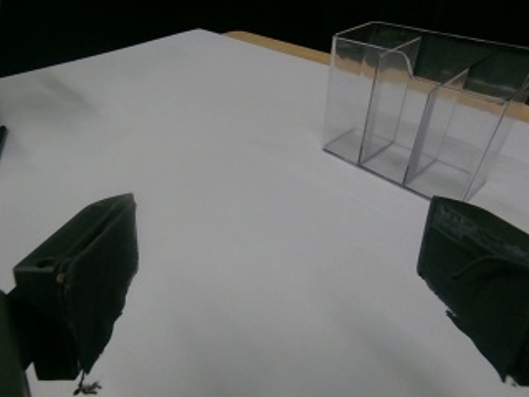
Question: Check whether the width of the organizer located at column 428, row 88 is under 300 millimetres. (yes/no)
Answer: Yes.

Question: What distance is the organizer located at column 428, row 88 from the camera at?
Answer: About 240 millimetres.

